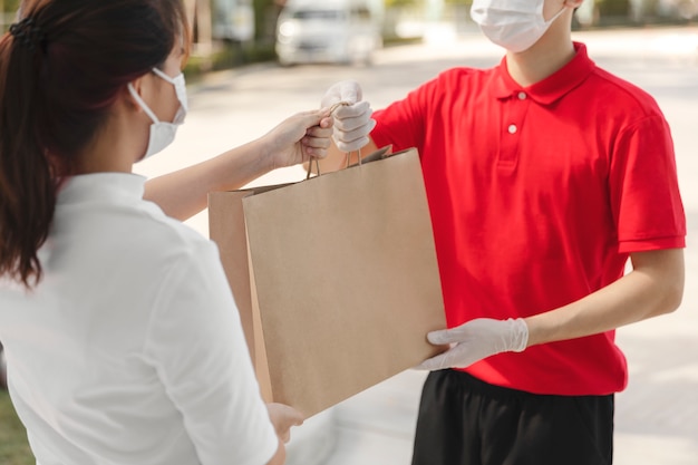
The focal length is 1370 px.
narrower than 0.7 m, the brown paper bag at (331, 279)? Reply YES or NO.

YES

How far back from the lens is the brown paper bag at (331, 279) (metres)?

1.85 m

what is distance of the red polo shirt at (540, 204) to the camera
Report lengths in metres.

2.06 m

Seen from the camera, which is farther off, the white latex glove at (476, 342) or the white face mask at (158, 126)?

the white latex glove

